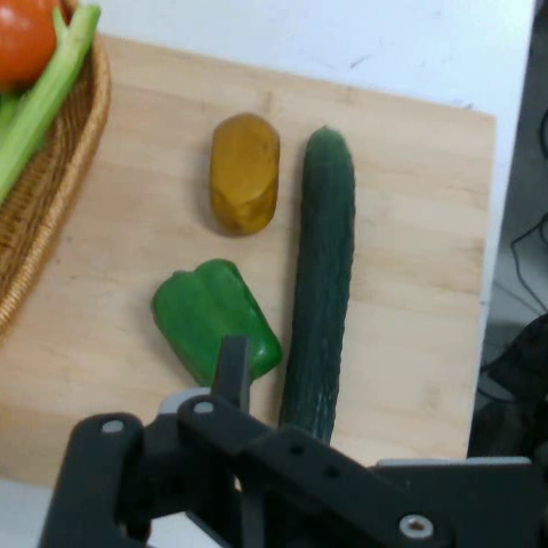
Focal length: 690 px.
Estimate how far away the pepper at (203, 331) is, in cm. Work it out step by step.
Real size ~ 5.9 cm
Edge pixels: (174, 349), (256, 302)
Size in pixels = sqrt((256 - 174)**2 + (349 - 302)**2) = 95 px
Distance from the camera = focal length * real size / size in pixels = 690 * 5.9 / 95 = 42.9 cm
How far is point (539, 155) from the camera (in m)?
1.32
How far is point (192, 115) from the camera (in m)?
0.56
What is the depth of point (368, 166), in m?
0.55
